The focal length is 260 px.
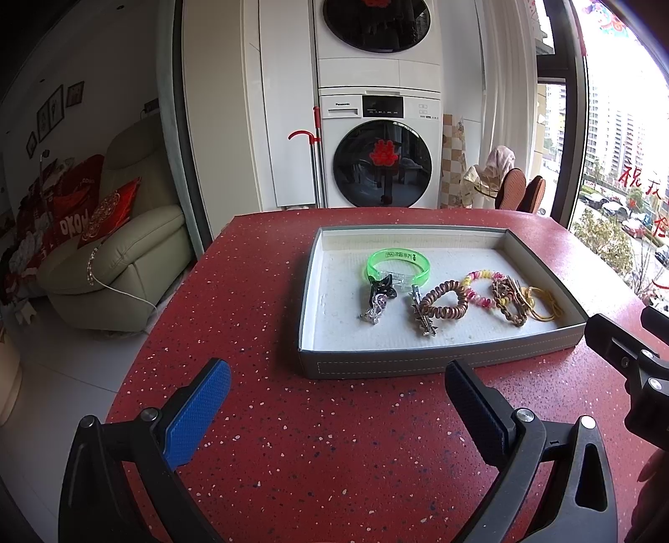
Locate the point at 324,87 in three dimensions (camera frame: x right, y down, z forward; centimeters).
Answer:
(-6.0, -91.2, 92.9)

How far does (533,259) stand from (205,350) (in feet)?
1.34

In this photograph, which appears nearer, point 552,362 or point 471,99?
point 552,362

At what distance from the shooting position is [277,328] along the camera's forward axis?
24.7cm

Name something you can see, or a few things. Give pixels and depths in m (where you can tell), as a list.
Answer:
- small silver heart charm [373,311]: 0.238 m
- metal star clip [422,318]: 0.229 m
- red speckled table [259,293]: 0.296 m
- translucent green bangle [399,265]
- brown spiral hair tie [450,301]
- shallow grey tray [439,361]: 0.181 m

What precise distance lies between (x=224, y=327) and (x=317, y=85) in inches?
46.55

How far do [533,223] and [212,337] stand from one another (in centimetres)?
62.9

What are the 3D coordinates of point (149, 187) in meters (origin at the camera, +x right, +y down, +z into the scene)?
(-0.988, -0.515, 1.017)

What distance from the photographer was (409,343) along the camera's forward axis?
21.7 cm

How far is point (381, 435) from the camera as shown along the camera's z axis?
0.16m

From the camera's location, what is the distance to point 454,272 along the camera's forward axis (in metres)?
0.30

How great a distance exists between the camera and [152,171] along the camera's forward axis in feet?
3.28

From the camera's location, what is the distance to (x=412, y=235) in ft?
1.13

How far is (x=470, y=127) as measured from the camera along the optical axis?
3.635 ft

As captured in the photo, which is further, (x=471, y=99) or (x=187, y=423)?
(x=471, y=99)

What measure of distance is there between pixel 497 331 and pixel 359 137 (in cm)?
113.8

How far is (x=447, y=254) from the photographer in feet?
1.10

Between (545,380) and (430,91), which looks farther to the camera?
(430,91)
